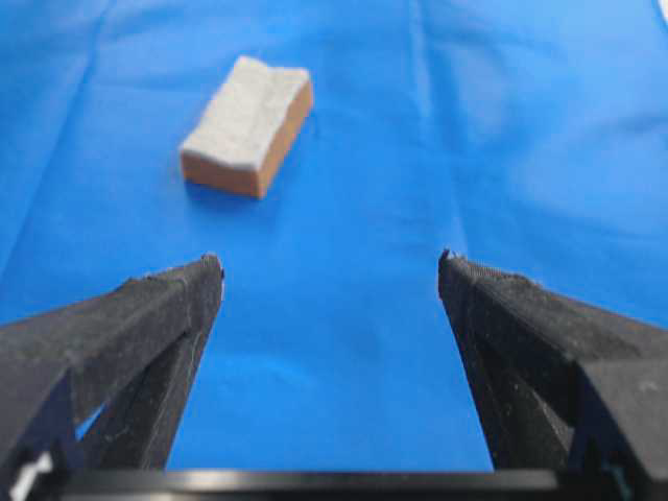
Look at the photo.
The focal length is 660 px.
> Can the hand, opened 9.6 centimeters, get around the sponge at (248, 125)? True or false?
True.
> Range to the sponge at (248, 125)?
Roughly 17.6 inches from the viewpoint.
